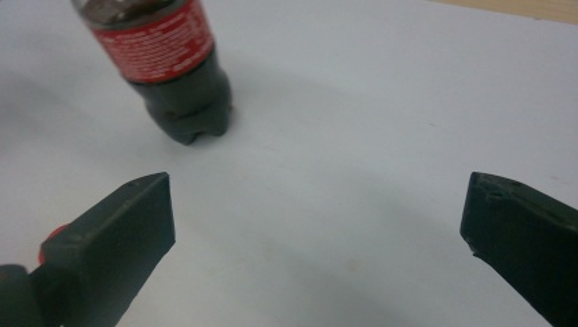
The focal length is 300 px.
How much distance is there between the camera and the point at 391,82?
237 millimetres

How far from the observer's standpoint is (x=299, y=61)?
26.4 centimetres

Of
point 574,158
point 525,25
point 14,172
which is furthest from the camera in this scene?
point 525,25

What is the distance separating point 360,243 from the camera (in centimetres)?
16.9

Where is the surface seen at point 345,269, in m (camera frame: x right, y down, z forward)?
(0.031, 0.058, 0.162)

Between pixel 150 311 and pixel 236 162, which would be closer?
pixel 150 311

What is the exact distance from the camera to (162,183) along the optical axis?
0.276 feet

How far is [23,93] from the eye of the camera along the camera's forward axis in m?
0.281

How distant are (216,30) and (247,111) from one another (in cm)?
12.8

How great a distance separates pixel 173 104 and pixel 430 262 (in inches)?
6.93

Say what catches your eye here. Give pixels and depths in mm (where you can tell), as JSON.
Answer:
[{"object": "bottle", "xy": [171, 75], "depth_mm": 168}, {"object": "cap", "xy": [42, 255]}]

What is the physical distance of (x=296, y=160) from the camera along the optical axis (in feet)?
0.673

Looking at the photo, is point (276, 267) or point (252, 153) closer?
point (276, 267)

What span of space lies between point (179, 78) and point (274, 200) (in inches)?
3.67

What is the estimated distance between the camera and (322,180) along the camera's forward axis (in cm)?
19.4

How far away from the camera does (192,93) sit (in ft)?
0.605

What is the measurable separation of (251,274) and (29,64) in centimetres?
33.2

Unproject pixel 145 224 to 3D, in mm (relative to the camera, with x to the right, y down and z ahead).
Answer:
(-37, 16, 76)
